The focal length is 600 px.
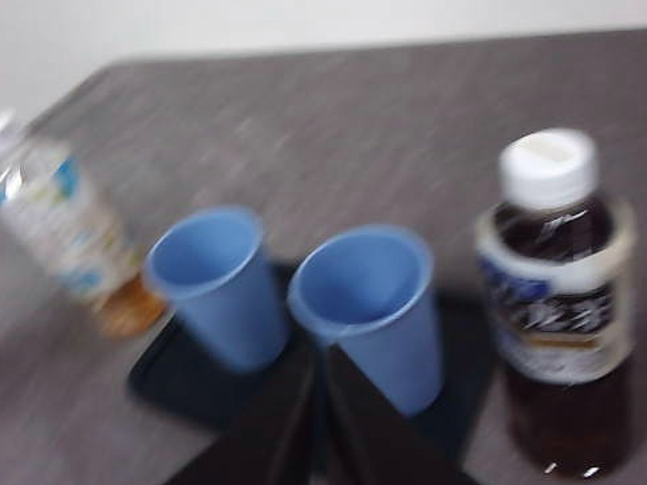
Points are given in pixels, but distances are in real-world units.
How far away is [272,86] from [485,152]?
0.342 meters

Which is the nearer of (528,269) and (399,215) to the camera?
(528,269)

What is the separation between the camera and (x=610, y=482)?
33.8 cm

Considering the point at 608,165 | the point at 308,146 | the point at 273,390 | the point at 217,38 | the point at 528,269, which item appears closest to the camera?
the point at 273,390

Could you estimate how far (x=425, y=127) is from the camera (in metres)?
0.633

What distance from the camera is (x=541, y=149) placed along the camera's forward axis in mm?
235

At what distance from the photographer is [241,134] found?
0.729 m

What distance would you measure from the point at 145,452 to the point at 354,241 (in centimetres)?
21.7

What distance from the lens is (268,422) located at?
91 mm

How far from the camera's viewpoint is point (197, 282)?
44.7cm

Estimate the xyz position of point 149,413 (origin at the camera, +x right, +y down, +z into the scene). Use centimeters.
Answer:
(-13.1, 12.9, 45.9)

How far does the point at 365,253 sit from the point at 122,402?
236 millimetres

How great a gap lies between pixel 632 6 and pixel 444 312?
17.06 inches

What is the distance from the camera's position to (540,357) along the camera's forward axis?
27.9 centimetres

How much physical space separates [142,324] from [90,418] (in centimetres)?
8.4

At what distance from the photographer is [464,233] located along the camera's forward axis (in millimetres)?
505

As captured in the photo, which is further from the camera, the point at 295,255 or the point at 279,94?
the point at 279,94

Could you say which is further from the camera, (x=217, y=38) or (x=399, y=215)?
(x=217, y=38)

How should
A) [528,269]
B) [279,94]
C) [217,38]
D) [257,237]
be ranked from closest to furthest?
[528,269], [257,237], [279,94], [217,38]

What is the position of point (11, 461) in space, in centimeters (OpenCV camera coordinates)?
(-23.7, 16.6, 46.4)

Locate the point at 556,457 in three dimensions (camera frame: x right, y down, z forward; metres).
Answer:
(0.128, 0.118, 0.341)

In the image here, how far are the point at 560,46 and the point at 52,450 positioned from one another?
0.638 meters

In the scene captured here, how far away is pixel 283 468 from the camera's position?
0.275 feet
